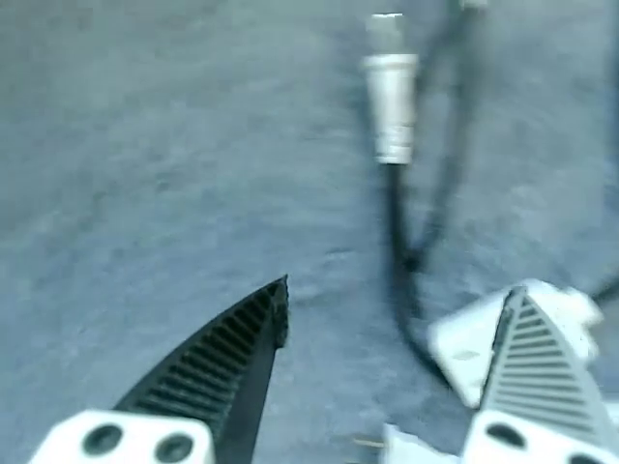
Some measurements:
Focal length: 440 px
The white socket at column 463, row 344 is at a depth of six inches.
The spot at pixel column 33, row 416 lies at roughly eight inches from the camera.
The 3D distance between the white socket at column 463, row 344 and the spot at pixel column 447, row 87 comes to four inches.
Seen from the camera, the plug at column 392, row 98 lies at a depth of six inches.
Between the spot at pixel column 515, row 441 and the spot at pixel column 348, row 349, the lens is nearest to the spot at pixel column 515, row 441.
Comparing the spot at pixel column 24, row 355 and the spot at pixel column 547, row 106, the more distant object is the spot at pixel column 24, row 355.
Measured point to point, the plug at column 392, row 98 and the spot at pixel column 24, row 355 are eight inches apart.
